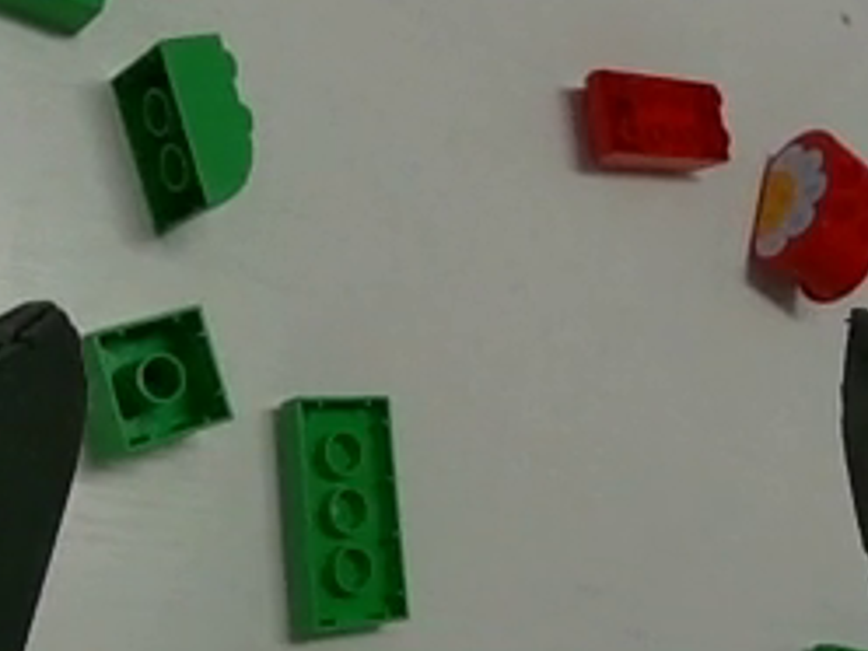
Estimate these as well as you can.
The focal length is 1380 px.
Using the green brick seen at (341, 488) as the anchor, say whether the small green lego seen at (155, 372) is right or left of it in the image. Left
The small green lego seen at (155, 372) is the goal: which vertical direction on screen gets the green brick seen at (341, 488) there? Up
